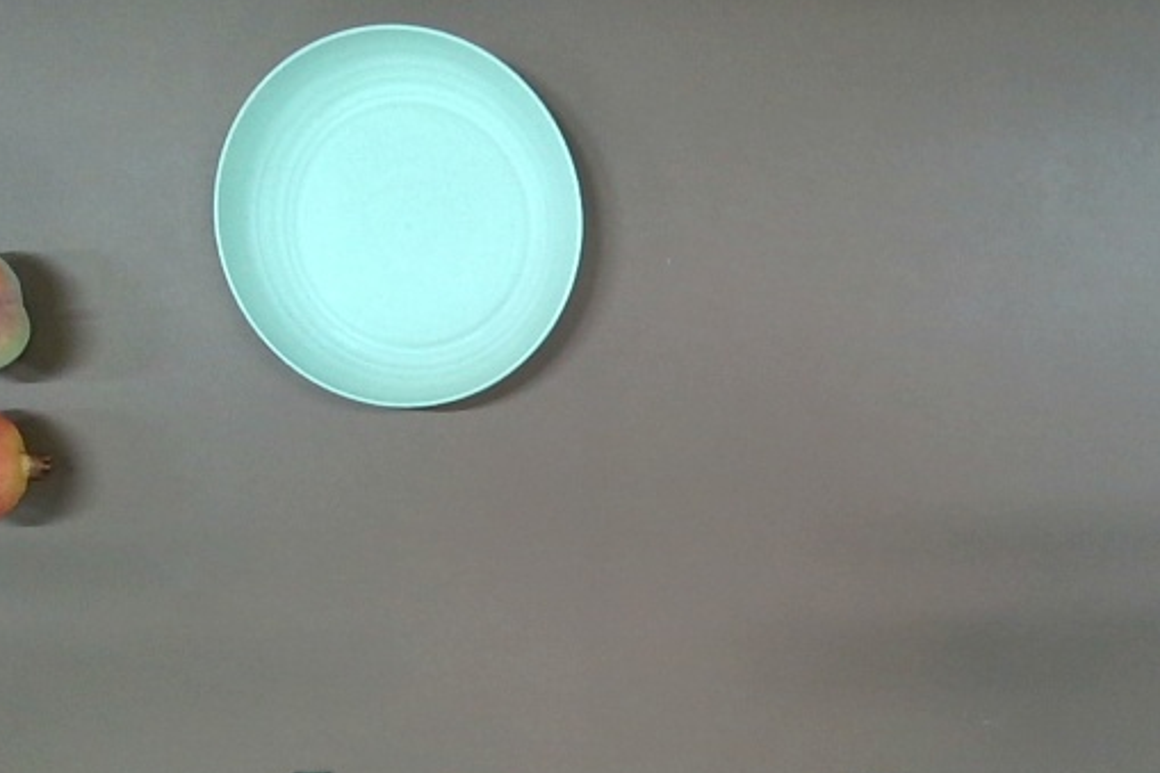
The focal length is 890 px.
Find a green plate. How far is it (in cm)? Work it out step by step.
Pixel: (397, 213)
Edges: (398, 26), (398, 409)
Size in the image = 409 - 26 = 383 px
Real size ~ 22.8 cm
Depth = focal length * real size / size in the image = 890 * 22.8 / 383 = 53.0 cm
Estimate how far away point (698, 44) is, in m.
0.538
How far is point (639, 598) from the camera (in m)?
0.596
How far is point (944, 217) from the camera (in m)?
0.552
